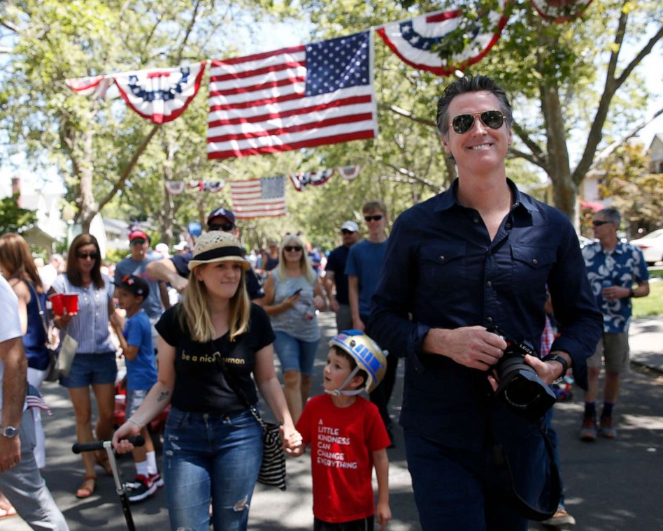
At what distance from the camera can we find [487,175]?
2212mm

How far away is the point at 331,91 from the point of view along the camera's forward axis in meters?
9.14

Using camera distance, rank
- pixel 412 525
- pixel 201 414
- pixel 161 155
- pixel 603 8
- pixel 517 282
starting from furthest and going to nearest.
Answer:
pixel 161 155 > pixel 603 8 > pixel 412 525 > pixel 201 414 > pixel 517 282

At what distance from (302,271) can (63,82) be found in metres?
6.84

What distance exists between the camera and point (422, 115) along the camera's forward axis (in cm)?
1904

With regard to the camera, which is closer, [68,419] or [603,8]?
[68,419]

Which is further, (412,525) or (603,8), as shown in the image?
(603,8)

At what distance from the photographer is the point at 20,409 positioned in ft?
10.3

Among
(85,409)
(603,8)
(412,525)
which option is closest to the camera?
(412,525)

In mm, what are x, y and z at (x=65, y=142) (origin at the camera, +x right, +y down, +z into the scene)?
(-6764, -3120, 16758)

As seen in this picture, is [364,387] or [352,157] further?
[352,157]

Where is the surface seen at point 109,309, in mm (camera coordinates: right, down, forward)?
(-1842, 368, 5461)

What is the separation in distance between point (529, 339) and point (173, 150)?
82.1 feet

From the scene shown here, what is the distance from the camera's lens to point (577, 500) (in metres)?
4.67

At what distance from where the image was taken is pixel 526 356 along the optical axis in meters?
1.92

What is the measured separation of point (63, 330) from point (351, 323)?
9.23ft

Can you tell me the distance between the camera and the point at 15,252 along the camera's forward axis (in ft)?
15.8

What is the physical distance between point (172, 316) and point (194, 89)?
7057mm

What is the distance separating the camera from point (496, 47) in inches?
453

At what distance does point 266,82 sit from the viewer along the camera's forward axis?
31.4ft

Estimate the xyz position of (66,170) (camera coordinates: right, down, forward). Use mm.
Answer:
(-6452, -2327, 16066)

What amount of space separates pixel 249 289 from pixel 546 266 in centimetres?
388

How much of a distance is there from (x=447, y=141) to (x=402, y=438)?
451 centimetres
